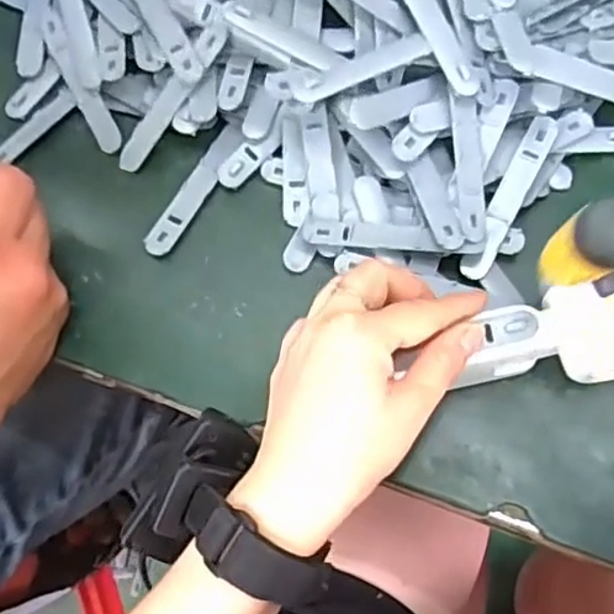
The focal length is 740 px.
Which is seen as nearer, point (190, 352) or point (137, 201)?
point (190, 352)

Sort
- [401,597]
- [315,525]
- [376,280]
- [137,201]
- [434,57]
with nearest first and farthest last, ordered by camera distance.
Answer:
[315,525] < [376,280] < [434,57] < [137,201] < [401,597]

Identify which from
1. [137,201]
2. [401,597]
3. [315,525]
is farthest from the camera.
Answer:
[401,597]

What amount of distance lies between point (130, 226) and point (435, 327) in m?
0.201

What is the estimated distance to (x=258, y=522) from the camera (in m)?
0.284

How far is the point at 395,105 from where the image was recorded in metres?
0.393

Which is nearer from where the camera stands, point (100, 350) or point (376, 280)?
point (376, 280)

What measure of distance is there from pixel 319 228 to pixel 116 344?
0.411 ft

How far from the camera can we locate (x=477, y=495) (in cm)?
34.9

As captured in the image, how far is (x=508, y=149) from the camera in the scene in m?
0.404

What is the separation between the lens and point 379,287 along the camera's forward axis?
0.333 metres

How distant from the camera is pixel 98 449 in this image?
597mm

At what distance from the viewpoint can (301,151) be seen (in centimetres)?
42.5

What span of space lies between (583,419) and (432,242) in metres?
0.119

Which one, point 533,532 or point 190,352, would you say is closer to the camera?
point 533,532

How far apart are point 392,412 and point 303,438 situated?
0.122 ft

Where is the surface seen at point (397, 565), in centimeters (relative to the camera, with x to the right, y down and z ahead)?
(6.3, 18.0, 49.7)

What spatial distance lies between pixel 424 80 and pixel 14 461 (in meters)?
0.398

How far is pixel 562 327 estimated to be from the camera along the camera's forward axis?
0.348m

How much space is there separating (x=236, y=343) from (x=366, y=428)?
0.419 feet

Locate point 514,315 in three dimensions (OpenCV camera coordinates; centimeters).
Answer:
(9.6, 0.4, 33.7)

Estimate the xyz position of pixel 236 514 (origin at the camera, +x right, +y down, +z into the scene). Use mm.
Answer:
(-28, 83, 291)

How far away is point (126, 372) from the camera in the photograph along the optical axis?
40.1cm
